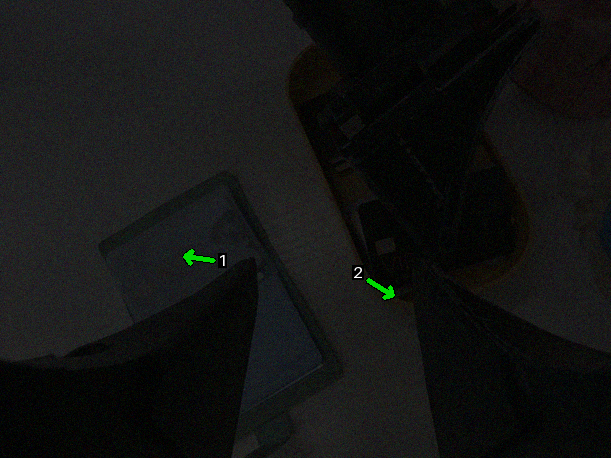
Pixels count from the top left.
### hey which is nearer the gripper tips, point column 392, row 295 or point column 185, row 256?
Point column 392, row 295

